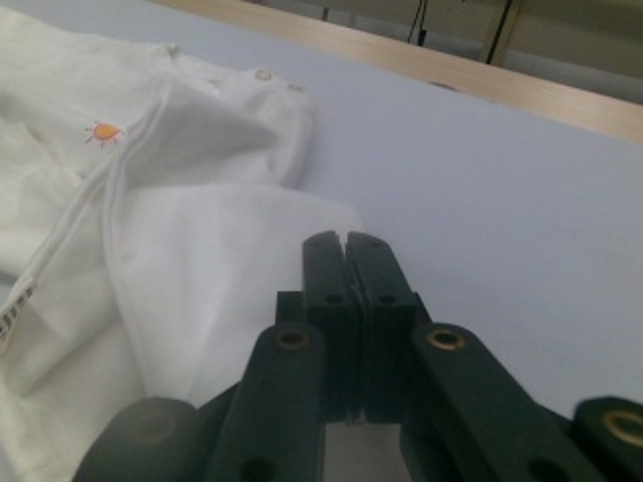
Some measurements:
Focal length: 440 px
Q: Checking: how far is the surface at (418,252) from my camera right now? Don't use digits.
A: two hundred forty-one millimetres
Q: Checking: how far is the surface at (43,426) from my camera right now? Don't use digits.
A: one hundred fifty-four millimetres
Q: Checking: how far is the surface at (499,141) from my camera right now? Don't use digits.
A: three hundred eleven millimetres
